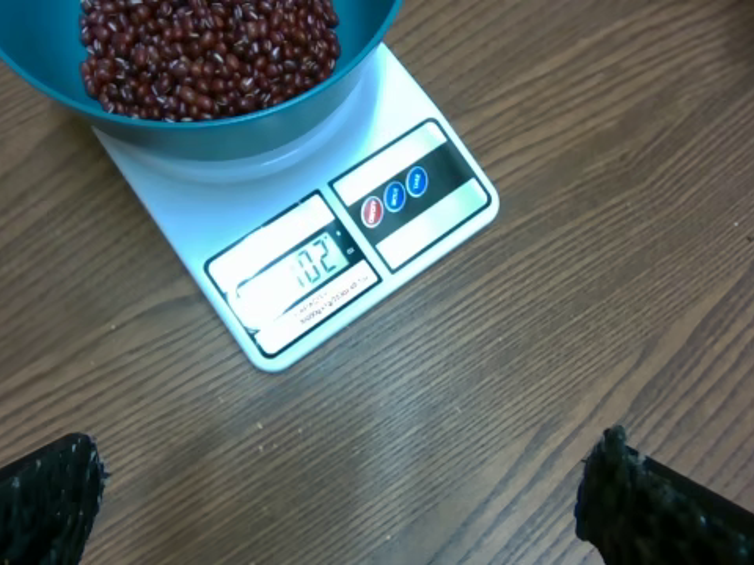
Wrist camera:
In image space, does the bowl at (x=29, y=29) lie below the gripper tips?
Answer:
No
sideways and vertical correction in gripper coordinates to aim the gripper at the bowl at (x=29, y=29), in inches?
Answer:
5.1 in to the left, then 3.0 in up
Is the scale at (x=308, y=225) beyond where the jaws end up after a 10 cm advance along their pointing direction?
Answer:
Yes
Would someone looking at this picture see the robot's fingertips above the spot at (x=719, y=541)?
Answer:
Yes
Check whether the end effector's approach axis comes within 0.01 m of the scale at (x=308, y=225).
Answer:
No
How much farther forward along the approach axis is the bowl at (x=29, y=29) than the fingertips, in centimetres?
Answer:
15.6 cm
